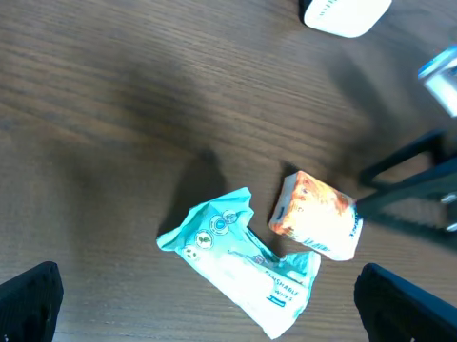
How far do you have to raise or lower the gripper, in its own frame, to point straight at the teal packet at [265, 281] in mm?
89 mm down

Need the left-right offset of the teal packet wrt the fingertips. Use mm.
40 mm to the right

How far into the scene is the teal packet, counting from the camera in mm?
approx. 211 mm

